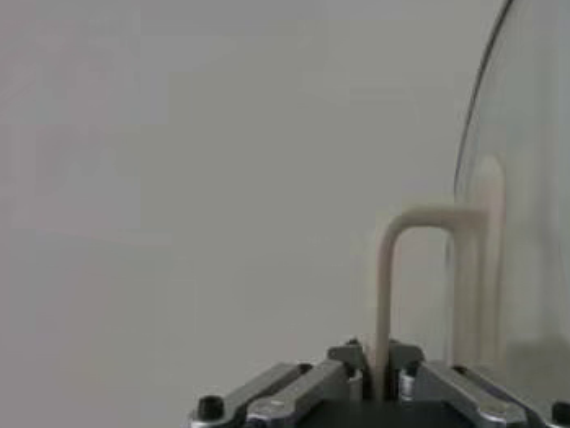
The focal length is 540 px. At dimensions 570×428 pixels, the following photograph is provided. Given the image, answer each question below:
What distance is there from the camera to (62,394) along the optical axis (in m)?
0.72

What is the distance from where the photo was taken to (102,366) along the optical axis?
0.70 meters

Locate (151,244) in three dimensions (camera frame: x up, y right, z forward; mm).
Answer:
(-36, -155, 657)

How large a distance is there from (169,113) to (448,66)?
312 mm

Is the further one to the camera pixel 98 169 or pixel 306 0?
pixel 98 169

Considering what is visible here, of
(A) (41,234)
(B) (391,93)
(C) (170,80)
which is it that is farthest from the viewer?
(A) (41,234)

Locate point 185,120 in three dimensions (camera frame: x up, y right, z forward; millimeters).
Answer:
(105, -109, 621)

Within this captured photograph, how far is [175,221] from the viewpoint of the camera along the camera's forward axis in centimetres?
64.6

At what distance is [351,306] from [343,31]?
1.002ft

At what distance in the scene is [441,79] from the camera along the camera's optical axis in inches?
21.93

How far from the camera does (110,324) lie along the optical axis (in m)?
0.69

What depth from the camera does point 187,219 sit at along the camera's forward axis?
0.64 metres

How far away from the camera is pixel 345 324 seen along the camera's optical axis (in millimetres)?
627

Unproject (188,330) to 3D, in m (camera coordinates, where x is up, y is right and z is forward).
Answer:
(-0.141, -0.114, 0.669)

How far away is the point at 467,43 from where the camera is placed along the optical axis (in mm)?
545

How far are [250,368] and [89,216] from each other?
26.4 cm

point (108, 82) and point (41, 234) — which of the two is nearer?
point (108, 82)

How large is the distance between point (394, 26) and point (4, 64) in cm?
44.2

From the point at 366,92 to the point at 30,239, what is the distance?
439mm

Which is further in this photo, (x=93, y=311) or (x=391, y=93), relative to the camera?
(x=93, y=311)

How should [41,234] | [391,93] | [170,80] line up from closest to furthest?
[391,93] → [170,80] → [41,234]

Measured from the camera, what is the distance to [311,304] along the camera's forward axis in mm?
632

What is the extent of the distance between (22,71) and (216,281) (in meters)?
0.32
